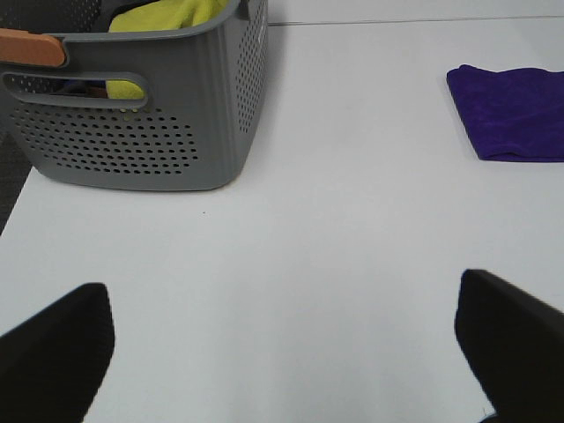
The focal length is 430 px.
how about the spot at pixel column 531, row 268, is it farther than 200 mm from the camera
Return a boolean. true
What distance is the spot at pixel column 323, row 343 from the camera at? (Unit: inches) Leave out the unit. 13.8
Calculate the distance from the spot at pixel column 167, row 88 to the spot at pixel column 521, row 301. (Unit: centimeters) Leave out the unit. 30.2
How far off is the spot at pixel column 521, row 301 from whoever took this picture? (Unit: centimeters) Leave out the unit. 9.7
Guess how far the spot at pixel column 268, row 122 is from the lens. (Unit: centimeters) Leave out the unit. 52.1
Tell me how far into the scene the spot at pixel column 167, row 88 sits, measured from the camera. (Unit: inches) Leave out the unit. 13.5
